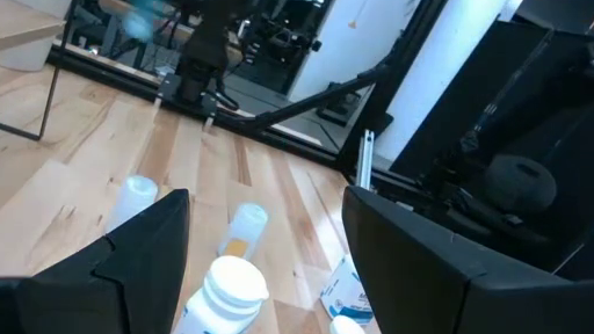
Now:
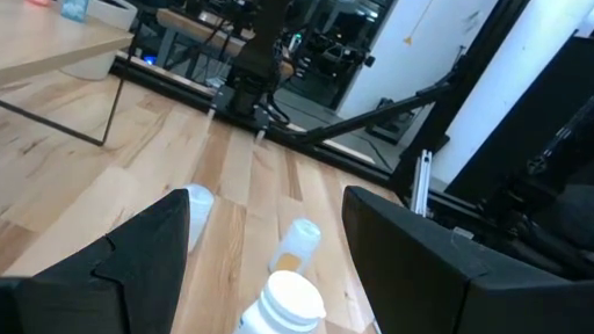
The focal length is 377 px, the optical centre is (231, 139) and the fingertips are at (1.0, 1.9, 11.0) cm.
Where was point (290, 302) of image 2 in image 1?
[232, 286]
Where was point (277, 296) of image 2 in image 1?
[220, 281]
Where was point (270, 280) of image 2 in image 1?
[213, 266]
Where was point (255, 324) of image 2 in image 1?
[199, 310]
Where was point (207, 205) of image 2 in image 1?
[151, 196]
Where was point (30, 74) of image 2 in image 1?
out of view
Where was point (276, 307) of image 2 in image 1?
[219, 293]
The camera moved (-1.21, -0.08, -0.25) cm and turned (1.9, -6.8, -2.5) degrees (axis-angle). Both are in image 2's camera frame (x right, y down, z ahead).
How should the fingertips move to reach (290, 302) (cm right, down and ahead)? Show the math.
In image 1: (232, 286)
Lens distortion: small
Without the rotation = (232, 286) rotated by (-1.9, 6.8, 2.5) degrees = (270, 302)
Parallax in x = 270 − 290 = -20 px
Pixels from centre = 270 − 231 = 39 px
Depth = (focal length × move right − pixels from centre × move ahead) ÷ parallax = (377 × (-1.21) − 39 × (-0.25)) ÷ (-20) = (-456.17 − (-9.75)) ÷ (-20) = -446.42 ÷ (-20) = 22.3 cm
Right of the camera = (x − centre x) × depth ÷ focal length = (290 − 231) × 22.3 ÷ 377 = 3.5 cm
Down from the camera = (y − centre y) × depth ÷ focal length = (302 − 139) × 22.3 ÷ 377 = 9.6 cm
Offset = (right, down, depth) − fingertips = (3.5, 9.6, 22.3) − (1.0, 1.9, 11.0) = (2.5, 7.7, 11.3) cm
Would closing now pinch that exact spot? no
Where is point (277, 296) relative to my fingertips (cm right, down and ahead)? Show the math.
In image 1: (220, 281)
Lens distortion: small
Without the rotation = (220, 281) rotated by (-1.9, 6.8, 2.5) degrees = (258, 296)
Parallax in x = 258 − 277 = -19 px
Pixels from centre = 258 − 231 = 27 px
Depth = (focal length × move right − pixels from centre × move ahead) ÷ parallax = (377 × (-1.21) − 27 × (-0.25)) ÷ (-19) = (-456.17 − (-6.75)) ÷ (-19) = -449.42 ÷ (-19) = 23.7 cm
Right of the camera = (x − centre x) × depth ÷ focal length = (277 − 231) × 23.7 ÷ 377 = 2.9 cm
Down from the camera = (y − centre y) × depth ÷ focal length = (296 − 139) × 23.7 ÷ 377 = 9.9 cm
Offset = (right, down, depth) − fingertips = (2.9, 9.9, 23.7) − (1.0, 1.9, 11.0) = (1.9, 8.0, 12.7) cm
Would closing now pinch that exact spot? no
